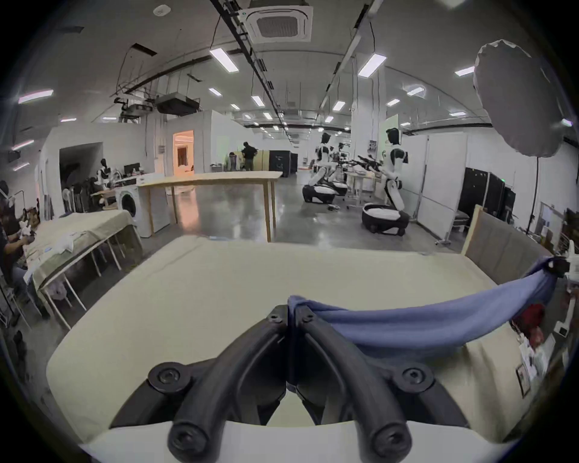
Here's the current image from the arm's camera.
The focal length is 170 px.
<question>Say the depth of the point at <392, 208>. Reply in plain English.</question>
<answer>About 226.0cm from the camera.</answer>
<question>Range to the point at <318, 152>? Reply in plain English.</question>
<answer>Roughly 327.6cm.</answer>
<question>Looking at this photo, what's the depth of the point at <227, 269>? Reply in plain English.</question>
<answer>Approximately 68.9cm.</answer>
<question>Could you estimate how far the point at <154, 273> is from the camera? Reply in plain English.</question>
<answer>Looks like 59.7cm.</answer>
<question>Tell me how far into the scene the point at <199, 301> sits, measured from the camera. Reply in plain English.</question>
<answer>It's 50.1cm away.</answer>
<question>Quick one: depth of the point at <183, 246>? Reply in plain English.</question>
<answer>It's roughly 84.2cm from the lens.</answer>
